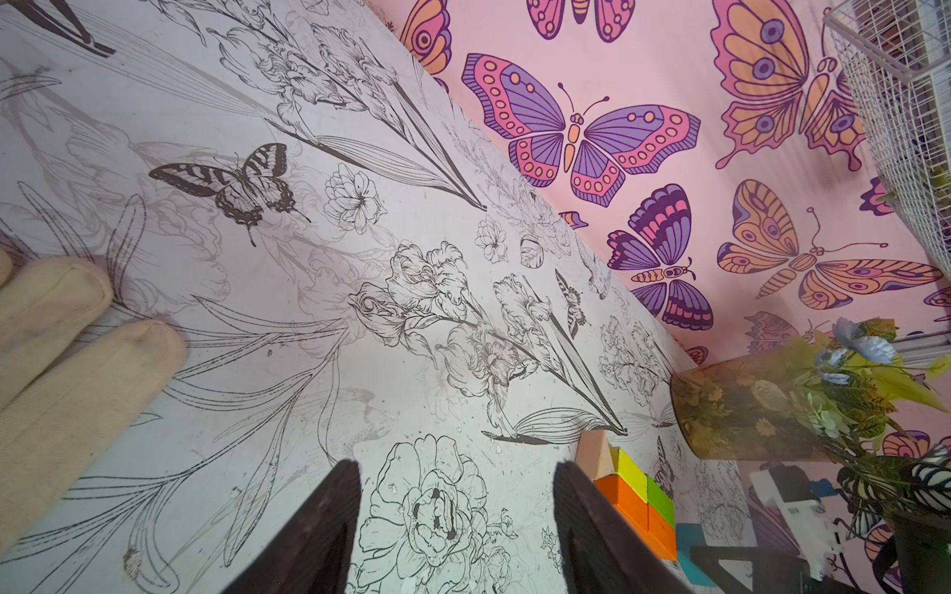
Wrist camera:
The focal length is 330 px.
[INFO] the green brick located at x=659, y=500 separation from fingertips: 41.1 centimeters
[INFO] fingertip plane to the cream glove: 4.2 centimeters
[INFO] the cream glove lateral offset from jaws: left by 16.6 centimeters
